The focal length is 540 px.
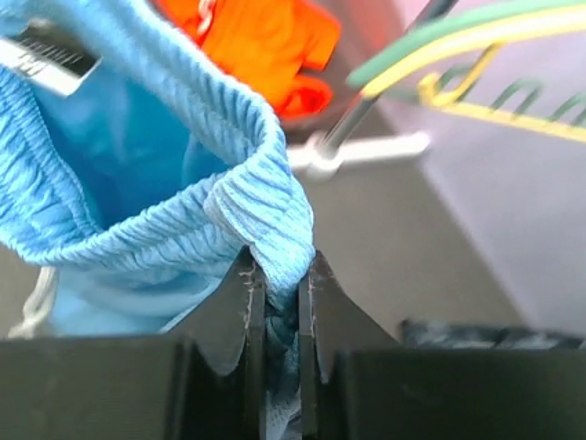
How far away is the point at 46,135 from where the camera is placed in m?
0.231

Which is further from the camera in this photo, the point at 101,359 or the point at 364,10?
the point at 364,10

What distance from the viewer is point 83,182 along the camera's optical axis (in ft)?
0.785

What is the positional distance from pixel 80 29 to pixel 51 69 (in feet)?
0.058

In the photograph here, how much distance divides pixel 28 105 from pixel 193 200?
0.384ft

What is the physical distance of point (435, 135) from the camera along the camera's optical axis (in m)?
0.798

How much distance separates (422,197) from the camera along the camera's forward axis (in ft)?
2.588

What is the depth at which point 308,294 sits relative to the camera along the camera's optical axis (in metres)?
0.110

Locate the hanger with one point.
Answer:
(571, 26)

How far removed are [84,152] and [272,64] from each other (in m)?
0.538

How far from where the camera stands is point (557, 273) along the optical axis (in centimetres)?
71.1

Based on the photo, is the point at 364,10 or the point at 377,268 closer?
the point at 377,268

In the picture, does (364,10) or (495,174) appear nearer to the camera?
(495,174)

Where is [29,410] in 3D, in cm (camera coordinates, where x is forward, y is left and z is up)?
(3.2, 1.6, -1.1)

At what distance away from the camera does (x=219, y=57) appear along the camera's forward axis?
0.699 m

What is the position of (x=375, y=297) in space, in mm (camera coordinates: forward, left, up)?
(679, -103, -96)

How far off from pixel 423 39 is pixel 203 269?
0.617 ft

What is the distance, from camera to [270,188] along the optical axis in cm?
12.2
